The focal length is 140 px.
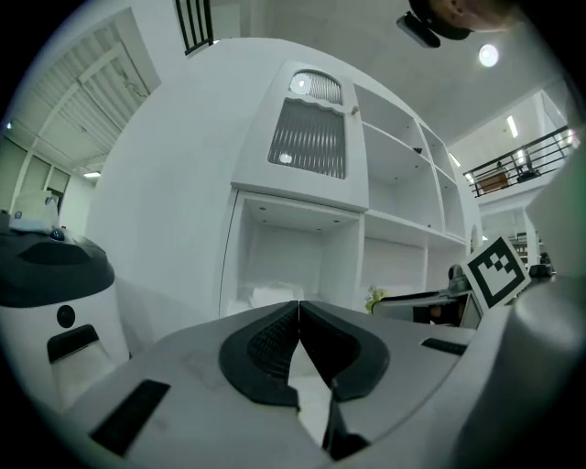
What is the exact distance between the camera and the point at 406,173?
52.1 centimetres

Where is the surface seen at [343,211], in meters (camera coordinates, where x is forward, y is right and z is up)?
(0.292, 0.107, 0.050)

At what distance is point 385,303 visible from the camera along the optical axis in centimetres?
15.3

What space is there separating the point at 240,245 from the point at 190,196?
0.381m

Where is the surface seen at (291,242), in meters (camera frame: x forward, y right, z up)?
(0.495, -0.013, -0.030)

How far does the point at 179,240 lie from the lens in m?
0.432

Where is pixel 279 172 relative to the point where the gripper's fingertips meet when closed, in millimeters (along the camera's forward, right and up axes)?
(149, -38, 175)

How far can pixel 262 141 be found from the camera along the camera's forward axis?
0.860 ft

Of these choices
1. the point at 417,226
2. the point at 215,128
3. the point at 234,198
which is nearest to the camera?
the point at 234,198

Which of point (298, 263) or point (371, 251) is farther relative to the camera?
point (371, 251)

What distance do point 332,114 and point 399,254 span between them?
2.215ft

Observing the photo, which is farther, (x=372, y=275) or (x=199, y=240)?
(x=372, y=275)

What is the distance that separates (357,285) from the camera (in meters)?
0.274

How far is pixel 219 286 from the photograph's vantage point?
22.5cm

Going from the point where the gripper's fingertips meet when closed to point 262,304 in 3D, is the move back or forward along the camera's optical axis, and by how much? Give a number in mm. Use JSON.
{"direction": "forward", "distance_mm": 153}

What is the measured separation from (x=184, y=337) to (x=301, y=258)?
454 millimetres

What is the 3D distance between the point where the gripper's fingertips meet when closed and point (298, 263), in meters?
0.383

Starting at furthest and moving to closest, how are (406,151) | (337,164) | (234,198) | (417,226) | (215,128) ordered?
1. (215,128)
2. (406,151)
3. (417,226)
4. (337,164)
5. (234,198)

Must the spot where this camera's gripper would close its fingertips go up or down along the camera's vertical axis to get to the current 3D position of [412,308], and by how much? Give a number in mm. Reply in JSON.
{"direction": "down", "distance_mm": 31}

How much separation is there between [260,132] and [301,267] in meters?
0.428

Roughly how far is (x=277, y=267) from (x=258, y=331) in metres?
0.421

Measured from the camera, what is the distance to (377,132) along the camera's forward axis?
14.42 inches

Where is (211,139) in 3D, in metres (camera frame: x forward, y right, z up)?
(0.496, -0.374, 0.425)

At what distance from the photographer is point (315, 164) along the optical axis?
28.1cm

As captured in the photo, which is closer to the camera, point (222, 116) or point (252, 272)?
point (252, 272)

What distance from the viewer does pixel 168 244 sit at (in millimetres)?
422

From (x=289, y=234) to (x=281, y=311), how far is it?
0.413 meters
